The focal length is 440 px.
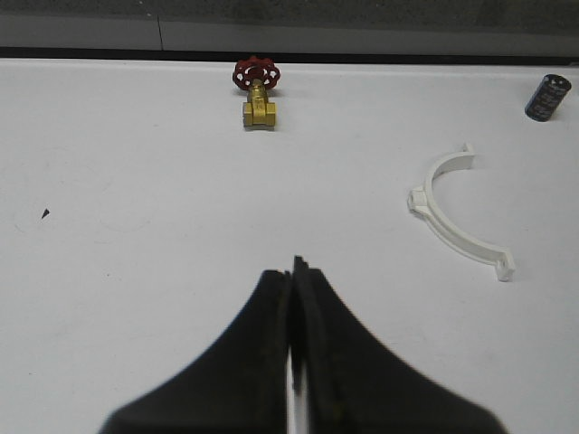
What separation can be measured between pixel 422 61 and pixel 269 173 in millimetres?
282

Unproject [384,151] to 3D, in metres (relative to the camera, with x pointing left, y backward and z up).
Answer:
(-0.097, -0.460, 0.047)

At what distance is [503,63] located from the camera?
596 millimetres

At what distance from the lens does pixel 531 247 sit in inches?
15.38

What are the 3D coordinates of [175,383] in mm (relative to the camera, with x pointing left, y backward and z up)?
(17, -67, -28)

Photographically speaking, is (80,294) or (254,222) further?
(254,222)

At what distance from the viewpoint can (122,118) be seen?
1.513ft

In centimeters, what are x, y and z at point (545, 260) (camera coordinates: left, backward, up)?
(-21.8, -38.2, -5.5)

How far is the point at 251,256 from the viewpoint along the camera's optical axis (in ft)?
1.199

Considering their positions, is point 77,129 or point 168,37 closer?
point 77,129

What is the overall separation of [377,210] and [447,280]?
8.6 centimetres

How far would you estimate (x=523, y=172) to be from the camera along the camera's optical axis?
0.449 m

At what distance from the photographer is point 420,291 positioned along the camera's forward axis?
1.167ft

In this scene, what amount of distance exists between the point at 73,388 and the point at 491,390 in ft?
0.922

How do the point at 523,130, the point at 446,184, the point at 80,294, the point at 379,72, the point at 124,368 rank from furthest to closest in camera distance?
the point at 379,72
the point at 523,130
the point at 446,184
the point at 80,294
the point at 124,368

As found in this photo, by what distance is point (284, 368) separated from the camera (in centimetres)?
7.8

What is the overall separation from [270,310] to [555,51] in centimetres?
64.4

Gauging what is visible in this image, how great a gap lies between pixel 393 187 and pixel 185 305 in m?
0.221

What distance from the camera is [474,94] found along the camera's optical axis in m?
0.530

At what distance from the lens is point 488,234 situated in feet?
1.304

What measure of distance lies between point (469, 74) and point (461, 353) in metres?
0.365

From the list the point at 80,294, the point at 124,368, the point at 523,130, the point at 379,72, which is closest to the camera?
the point at 124,368
